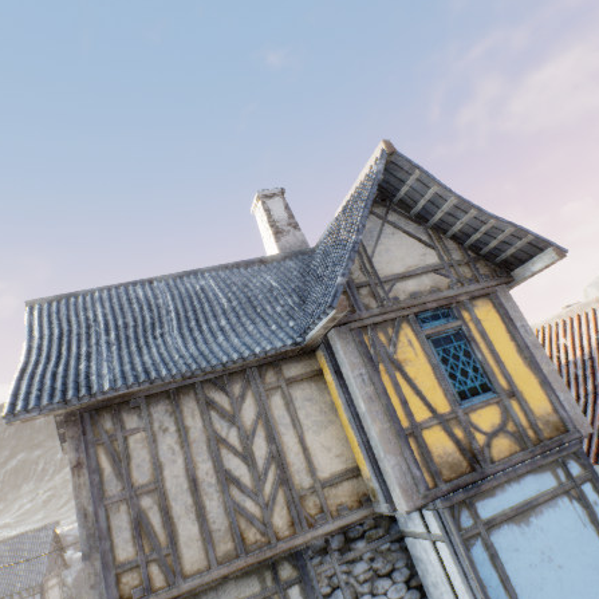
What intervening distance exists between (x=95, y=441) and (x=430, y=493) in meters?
5.28

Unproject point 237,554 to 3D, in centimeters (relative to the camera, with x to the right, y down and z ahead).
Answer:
(-98, 387, 669)

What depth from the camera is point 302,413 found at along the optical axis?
7.89 metres

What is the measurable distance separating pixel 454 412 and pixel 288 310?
3610mm

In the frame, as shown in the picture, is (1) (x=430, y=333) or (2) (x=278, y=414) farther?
(1) (x=430, y=333)

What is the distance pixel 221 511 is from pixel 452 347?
494 cm

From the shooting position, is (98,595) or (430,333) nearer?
(98,595)

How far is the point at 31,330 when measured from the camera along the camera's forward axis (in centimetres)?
816

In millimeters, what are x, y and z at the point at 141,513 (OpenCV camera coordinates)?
(-2424, 3250, 6447)

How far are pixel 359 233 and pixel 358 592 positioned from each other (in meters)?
5.97

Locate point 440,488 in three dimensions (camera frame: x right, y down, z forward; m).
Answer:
(2.11, 2.91, 7.11)

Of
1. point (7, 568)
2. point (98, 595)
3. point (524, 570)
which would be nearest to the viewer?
point (98, 595)

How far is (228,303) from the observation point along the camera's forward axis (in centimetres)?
935

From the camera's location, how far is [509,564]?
695 centimetres

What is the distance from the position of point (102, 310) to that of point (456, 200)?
298 inches

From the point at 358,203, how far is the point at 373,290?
170 cm

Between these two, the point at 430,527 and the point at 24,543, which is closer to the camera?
the point at 430,527

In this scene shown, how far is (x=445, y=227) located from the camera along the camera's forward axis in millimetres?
9280

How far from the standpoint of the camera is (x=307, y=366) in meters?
8.29

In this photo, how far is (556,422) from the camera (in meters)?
8.35

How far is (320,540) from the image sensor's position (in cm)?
770

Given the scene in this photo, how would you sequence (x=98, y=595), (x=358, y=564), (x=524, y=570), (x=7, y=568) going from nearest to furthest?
(x=98, y=595) → (x=524, y=570) → (x=358, y=564) → (x=7, y=568)

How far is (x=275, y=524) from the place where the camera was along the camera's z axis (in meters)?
7.03
